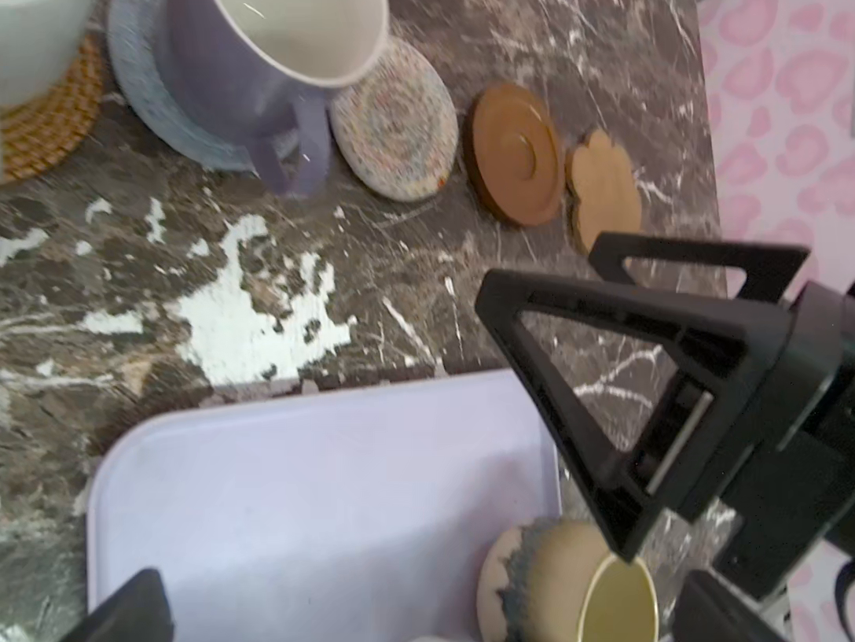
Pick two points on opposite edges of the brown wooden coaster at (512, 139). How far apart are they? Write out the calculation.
True span ≈ 10.8 cm
Edge pixels: (509, 83), (520, 225)
Span in pixels = √((520 − 509)² + (225 − 83)²) = 142 px
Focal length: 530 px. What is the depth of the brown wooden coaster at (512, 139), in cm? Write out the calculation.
Depth = focal length × true span / span in pixels = 530 × 10.8 / 142 = 40.3 cm
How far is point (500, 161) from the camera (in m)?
0.411
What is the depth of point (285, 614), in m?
0.275
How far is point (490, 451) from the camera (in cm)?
37.7
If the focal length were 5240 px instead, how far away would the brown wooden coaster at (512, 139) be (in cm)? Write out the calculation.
Depth = focal length × true span / span in pixels = 5240 × 10.8 / 142 = 398.5 cm
